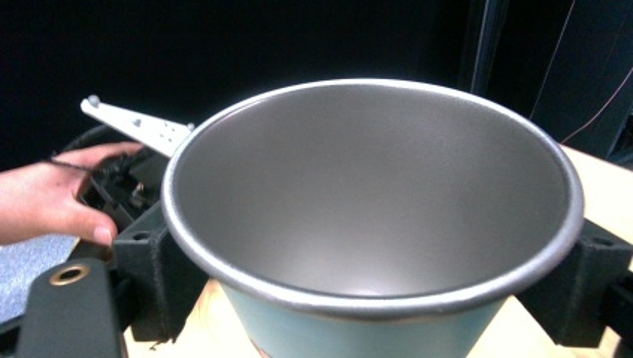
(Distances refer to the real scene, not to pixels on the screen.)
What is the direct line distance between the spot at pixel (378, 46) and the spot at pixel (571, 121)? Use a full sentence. The actual distance between the spot at pixel (378, 46) and the spot at pixel (571, 121) is close to 773 millimeters.
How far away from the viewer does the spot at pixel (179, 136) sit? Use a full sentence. The camera depth at the spot at pixel (179, 136) is 262 millimeters.
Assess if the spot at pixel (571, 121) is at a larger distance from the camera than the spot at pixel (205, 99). yep
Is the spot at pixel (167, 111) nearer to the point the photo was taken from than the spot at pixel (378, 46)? yep
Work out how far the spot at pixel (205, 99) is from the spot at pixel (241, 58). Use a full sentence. From the spot at pixel (205, 99) to the spot at pixel (241, 58) it is 168 millimeters.
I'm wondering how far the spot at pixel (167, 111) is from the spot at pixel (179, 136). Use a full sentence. A straight line from the spot at pixel (179, 136) to the spot at pixel (167, 111) would be 803 millimeters long.
